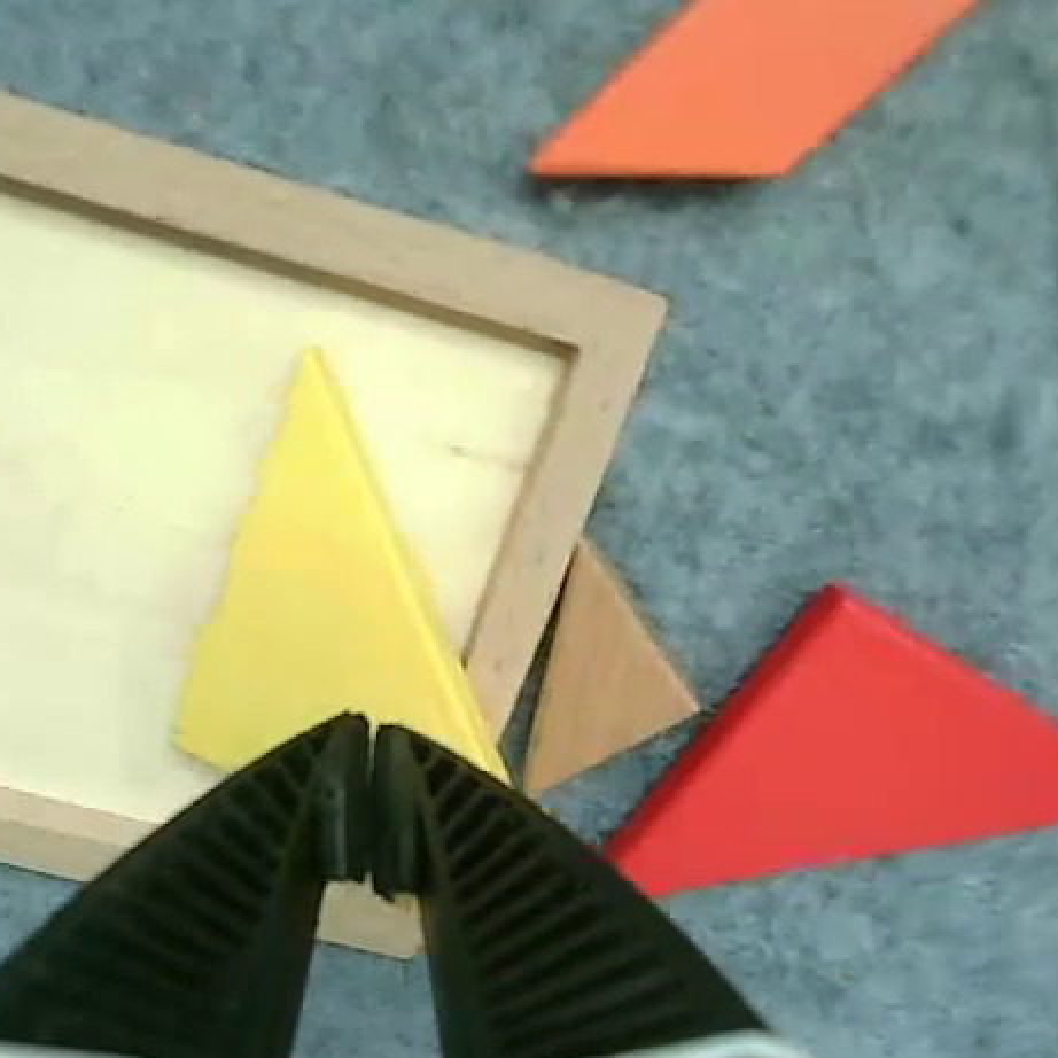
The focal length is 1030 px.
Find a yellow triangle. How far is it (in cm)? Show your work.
Location: (310, 623)
Edges: (191, 651), (417, 562)
Apparent span = √((417 - 191)² + (651 - 562)²) = 243 px
Actual span ≈ 3.8 cm
Depth = focal length · actual span / apparent span = 1030 · 3.8 / 243 = 16.1 cm
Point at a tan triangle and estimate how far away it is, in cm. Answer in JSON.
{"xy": [597, 678], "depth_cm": 16.1}
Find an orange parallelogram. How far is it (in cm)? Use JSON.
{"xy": [747, 81], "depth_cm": 13.2}
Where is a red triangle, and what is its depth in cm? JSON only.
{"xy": [850, 737], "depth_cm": 16.4}
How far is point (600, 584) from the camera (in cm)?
15.6
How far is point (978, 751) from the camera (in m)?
0.164
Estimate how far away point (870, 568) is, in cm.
16.4
